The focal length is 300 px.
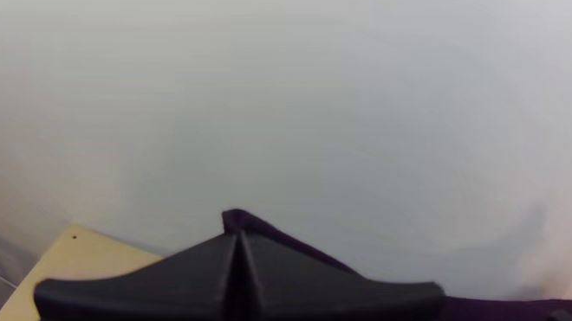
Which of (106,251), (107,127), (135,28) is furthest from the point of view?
(106,251)

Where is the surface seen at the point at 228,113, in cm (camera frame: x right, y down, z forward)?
(-6.4, -5.3, 32.9)

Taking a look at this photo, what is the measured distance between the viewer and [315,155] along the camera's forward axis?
14.10 inches

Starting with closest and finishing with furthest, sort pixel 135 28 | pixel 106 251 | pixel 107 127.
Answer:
1. pixel 135 28
2. pixel 107 127
3. pixel 106 251

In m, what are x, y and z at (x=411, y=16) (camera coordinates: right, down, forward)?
(0.146, -0.158, 0.286)

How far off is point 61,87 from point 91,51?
2.76 inches

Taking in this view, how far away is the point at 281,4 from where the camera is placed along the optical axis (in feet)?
0.91

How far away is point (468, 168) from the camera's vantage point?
378 mm

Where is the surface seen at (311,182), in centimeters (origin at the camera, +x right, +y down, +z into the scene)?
(3.2, 2.8, 37.5)

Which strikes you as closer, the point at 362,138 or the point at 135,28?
the point at 135,28

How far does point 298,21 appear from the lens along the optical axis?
0.943 ft

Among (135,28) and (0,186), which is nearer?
(135,28)

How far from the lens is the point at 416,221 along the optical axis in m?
0.41

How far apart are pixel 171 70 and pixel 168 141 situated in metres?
0.09

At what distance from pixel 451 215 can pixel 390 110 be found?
21.3 cm

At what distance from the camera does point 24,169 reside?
0.35m

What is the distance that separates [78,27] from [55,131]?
0.15 m

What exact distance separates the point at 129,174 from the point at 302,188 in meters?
0.23

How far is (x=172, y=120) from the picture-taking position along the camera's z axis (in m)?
0.33

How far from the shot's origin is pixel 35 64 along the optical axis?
0.28 metres

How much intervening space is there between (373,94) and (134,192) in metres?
0.33

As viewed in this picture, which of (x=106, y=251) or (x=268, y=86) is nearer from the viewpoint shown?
(x=268, y=86)

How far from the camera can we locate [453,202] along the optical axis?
402 mm
